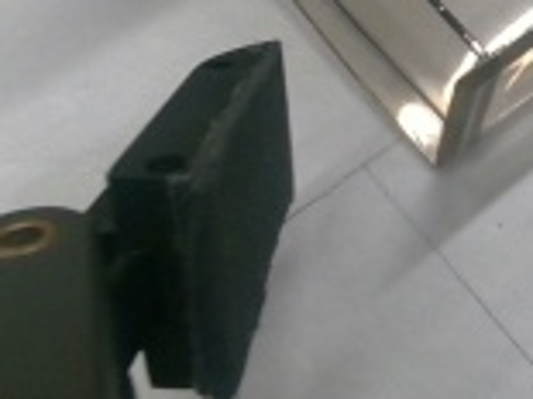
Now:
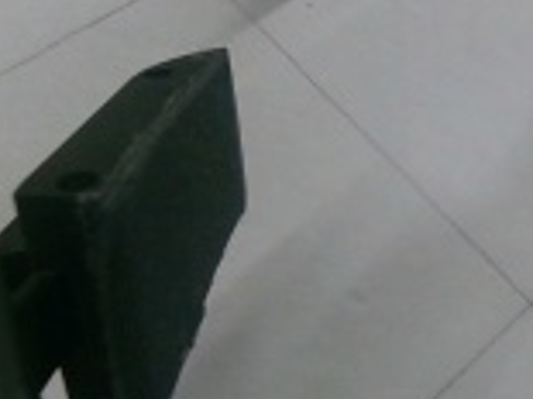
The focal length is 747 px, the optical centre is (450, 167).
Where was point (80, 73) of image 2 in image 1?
hidden
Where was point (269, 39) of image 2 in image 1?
[454, 275]
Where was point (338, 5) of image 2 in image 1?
out of view
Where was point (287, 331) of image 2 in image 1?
out of view
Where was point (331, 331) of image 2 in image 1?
out of view
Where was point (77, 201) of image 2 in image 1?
on the gripper
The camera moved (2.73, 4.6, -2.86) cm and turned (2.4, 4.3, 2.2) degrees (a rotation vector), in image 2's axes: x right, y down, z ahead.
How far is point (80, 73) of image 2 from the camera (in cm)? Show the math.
In image 1: hidden, so can't triangulate
Depth by eye ≈ 13.3 cm
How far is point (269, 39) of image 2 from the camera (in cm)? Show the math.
In image 1: (454, 275)
Lens distortion: small
Corrected for the turn = (454, 275) rotated by (-2.4, -4.3, -2.2) degrees = (402, 308)
Parallax in y = 308 - 39 = 269 px
Pixels from centre = 308 - 167 = 141 px
Depth = (focal length * move down - pixels from centre * move ahead) / parallax = (747 * 4.6 - 141 * (-2.86)) / 269 = (3436.2 - (-403.26)) / 269 = 3839.46 / 269 = 14.3 cm
